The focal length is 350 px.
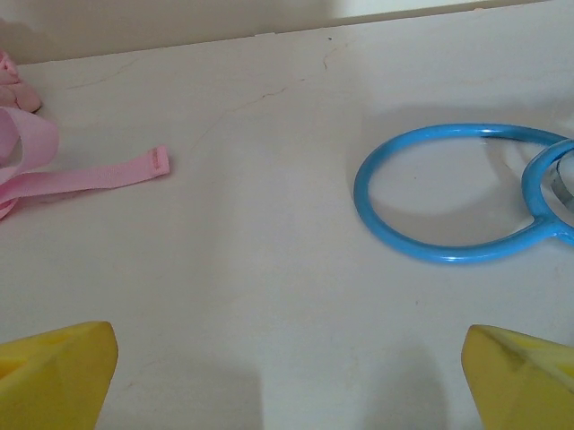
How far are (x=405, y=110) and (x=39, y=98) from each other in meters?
0.345

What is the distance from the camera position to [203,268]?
19.5cm

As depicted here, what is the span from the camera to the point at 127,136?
289 mm

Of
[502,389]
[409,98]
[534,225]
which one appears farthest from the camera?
[409,98]

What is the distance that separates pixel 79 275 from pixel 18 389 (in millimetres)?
160

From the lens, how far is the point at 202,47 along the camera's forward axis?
37.7cm

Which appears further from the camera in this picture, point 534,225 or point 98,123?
point 98,123

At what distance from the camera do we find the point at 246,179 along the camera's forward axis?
23.6cm

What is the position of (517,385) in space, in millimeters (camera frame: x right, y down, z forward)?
(49, 36, 74)

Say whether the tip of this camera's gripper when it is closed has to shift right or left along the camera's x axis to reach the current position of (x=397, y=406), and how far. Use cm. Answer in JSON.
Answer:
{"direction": "right", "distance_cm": 4.3}

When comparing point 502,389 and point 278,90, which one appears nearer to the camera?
point 502,389

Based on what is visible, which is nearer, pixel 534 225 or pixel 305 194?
pixel 534 225

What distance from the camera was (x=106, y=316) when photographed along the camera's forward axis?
0.185 m

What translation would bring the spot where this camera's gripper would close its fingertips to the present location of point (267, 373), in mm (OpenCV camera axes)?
(-9, 36, 61)

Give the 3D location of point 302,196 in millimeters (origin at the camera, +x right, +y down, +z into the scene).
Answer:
(11, -11, 218)

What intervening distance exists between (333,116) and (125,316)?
193mm

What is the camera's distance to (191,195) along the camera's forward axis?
23.4 cm

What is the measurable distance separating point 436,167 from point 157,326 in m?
0.183

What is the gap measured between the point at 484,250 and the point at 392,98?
0.487 ft

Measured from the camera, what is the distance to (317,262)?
18.7 cm

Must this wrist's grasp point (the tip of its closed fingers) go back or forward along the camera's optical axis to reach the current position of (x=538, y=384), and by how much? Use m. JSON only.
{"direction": "back", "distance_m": 0.026}

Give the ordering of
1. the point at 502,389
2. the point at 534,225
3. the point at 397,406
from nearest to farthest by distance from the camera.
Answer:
the point at 502,389, the point at 397,406, the point at 534,225

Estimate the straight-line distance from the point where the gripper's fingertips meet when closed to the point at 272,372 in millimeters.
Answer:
71

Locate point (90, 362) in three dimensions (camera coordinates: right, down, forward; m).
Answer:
(-0.047, 0.035, 0.084)

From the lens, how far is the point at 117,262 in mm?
207

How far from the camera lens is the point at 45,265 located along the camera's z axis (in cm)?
21.3

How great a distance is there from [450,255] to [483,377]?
0.300 feet
